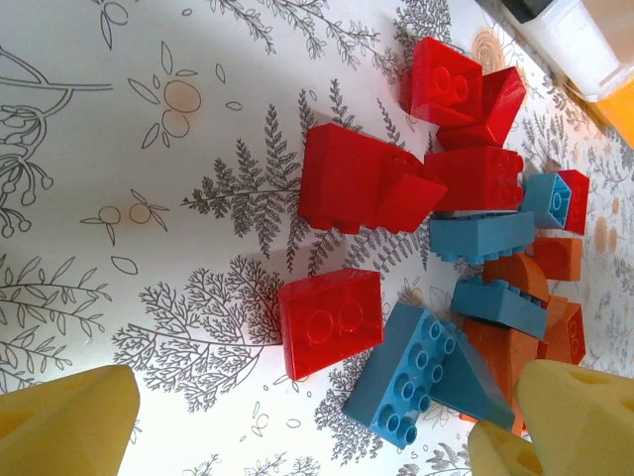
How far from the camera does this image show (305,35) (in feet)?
0.54

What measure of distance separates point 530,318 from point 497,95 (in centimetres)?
13.4

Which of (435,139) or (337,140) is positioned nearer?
(337,140)

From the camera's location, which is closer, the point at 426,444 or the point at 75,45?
the point at 75,45

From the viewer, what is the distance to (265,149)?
0.16 m

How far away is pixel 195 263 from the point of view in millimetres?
140

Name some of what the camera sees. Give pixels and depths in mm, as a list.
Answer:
- red brick (330,321): 152 mm

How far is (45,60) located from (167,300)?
0.08 metres

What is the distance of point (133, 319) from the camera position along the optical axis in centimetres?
12.8

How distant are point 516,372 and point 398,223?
0.411 ft

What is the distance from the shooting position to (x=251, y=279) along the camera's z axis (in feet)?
0.51

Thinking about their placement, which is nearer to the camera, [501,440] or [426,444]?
[501,440]

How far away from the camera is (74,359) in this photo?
4.64 inches

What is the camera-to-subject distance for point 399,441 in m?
0.18

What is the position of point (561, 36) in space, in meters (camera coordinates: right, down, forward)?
(0.152, -0.128, 0.241)

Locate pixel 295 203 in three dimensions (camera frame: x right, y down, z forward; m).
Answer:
(-0.011, -0.015, 0.166)

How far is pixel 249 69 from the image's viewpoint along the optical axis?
0.15 metres

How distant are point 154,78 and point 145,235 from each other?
0.173 ft
